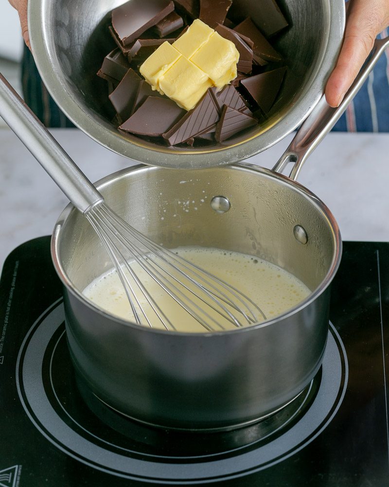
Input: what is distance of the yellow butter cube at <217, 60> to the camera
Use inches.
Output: The camera's distance to the yellow butter cube at <217, 60> comes out to 22.4 in.
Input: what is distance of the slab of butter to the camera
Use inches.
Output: The camera's distance to the slab of butter comes out to 22.5 in.
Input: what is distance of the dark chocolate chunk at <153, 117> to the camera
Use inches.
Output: The camera's distance to the dark chocolate chunk at <153, 117> comes out to 22.9 in.
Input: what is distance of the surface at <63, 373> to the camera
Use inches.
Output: The camera's distance to the surface at <63, 373> comes out to 22.9 in.
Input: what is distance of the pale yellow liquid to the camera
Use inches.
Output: The camera's distance to the pale yellow liquid comes out to 25.9 in.
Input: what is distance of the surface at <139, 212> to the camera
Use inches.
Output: The camera's distance to the surface at <139, 212> comes out to 25.2 in.
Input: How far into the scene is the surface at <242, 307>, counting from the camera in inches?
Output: The z-distance from the camera to the surface at <242, 307> is 24.0 in.
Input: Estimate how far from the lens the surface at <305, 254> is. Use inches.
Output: Measured from the camera, the surface at <305, 254> is 24.4 in away.
